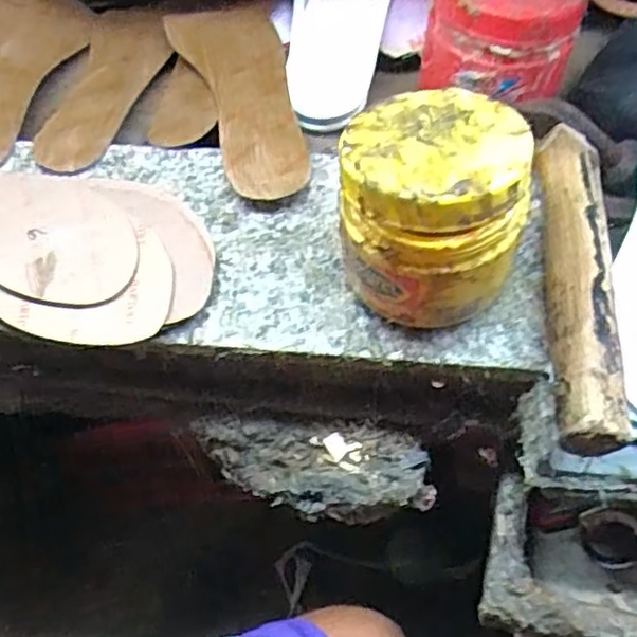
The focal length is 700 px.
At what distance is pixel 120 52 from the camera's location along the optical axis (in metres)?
0.555

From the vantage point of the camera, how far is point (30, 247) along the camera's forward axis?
0.423 meters

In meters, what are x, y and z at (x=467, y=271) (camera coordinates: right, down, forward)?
(0.073, -0.023, 0.346)

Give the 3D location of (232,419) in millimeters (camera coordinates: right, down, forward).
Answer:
(-58, 68, 467)

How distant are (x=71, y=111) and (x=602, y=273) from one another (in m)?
0.383

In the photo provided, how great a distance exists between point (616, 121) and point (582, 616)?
31.8 centimetres

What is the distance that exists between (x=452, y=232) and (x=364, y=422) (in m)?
0.171

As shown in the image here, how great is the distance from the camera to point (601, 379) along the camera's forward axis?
33.8 cm

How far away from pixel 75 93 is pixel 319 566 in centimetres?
67.2

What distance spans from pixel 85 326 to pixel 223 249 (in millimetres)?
97

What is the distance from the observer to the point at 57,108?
20.27 inches

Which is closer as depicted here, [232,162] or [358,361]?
[358,361]

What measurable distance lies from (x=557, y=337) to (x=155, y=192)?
0.265m

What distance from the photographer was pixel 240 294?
42.7cm

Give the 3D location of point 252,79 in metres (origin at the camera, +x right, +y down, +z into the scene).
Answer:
(-0.048, -0.172, 0.506)

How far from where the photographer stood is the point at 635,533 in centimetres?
44.6

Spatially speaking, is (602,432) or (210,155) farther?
(210,155)

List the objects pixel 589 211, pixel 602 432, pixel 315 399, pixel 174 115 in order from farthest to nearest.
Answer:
pixel 174 115 → pixel 315 399 → pixel 589 211 → pixel 602 432

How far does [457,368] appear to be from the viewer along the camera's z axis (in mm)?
399

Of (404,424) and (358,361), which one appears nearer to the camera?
(358,361)

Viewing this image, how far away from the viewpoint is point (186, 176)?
471 millimetres

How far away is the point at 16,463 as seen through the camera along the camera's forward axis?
103.5 centimetres

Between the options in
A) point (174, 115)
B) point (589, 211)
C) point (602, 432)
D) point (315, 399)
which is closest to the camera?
point (602, 432)
